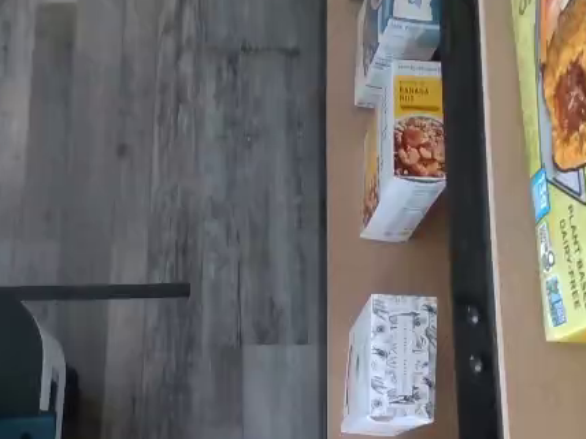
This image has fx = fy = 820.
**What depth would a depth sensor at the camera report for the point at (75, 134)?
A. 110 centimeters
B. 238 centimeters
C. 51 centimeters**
A

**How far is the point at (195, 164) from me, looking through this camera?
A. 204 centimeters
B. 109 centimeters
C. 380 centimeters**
B

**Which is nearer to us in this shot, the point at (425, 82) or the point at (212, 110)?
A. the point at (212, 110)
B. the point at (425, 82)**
B

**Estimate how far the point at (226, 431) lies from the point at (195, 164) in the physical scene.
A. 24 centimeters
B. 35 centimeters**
B

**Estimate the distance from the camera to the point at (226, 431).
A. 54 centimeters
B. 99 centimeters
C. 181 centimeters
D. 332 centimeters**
B

